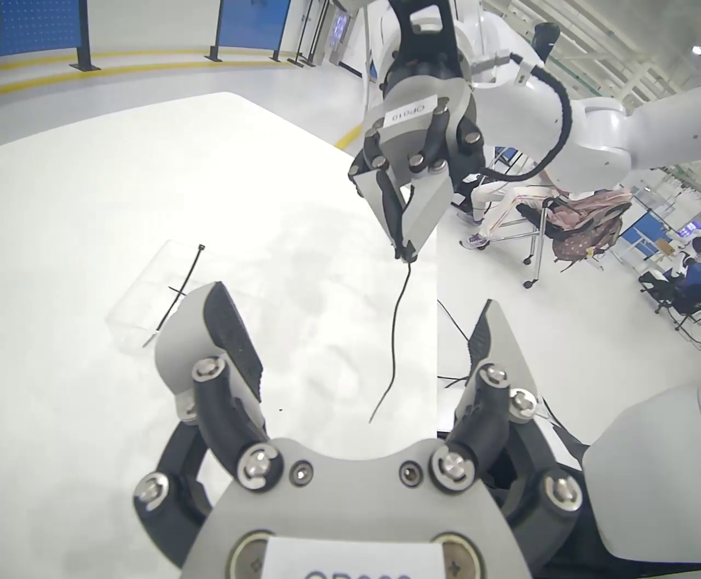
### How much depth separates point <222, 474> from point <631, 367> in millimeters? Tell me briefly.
The extra depth of point <631, 367> over point <222, 474> is 1719 millimetres.

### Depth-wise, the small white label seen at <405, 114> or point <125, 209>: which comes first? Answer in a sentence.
Looking at the small white label seen at <405, 114> and point <125, 209>, the camera sits closer to the small white label seen at <405, 114>.

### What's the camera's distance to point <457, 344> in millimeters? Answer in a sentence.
Seen from the camera, point <457, 344> lies at a depth of 1339 millimetres.

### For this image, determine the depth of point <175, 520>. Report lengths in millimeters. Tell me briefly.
Point <175, 520> is at a depth of 56 millimetres.

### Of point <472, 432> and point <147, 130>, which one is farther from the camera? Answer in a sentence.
Comparing how far point <147, 130> and point <472, 432> are from the camera, the farther is point <147, 130>.

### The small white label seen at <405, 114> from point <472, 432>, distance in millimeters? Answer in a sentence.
The real-world distance between the small white label seen at <405, 114> and point <472, 432> is approximately 171 millimetres.

